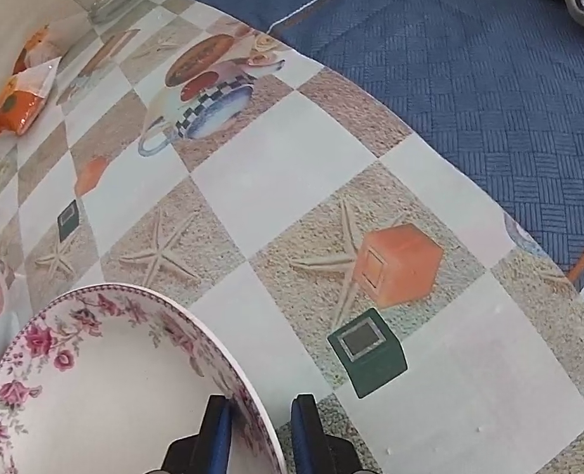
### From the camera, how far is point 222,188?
~175 mm

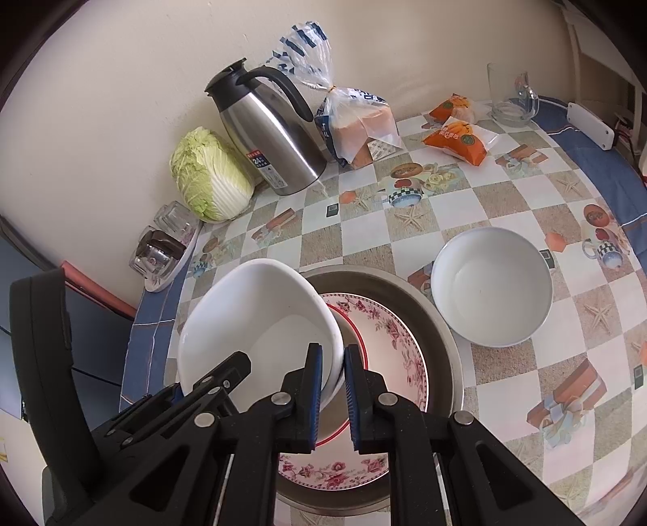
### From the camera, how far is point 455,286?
~219 mm

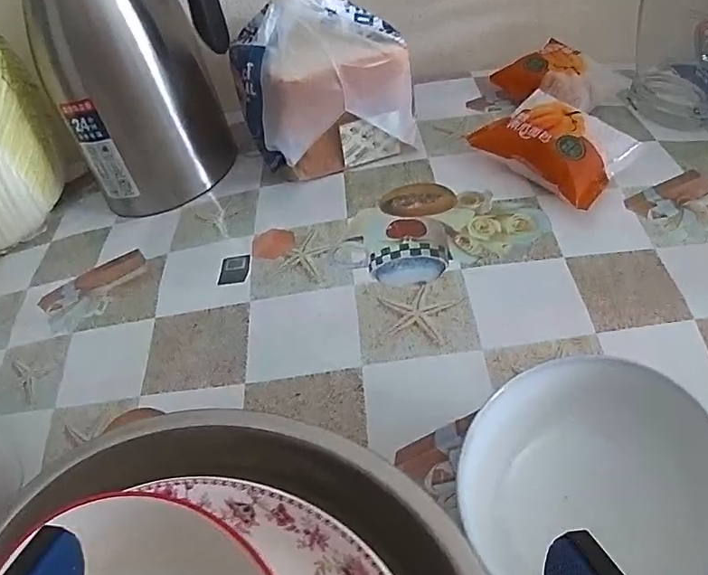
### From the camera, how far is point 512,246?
~346 mm

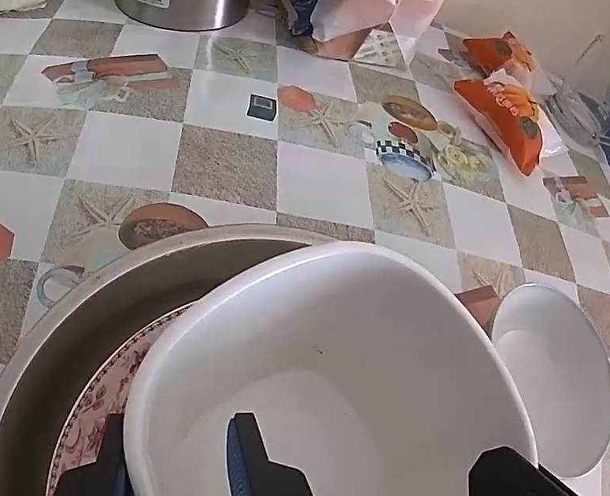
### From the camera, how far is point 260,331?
~137 mm

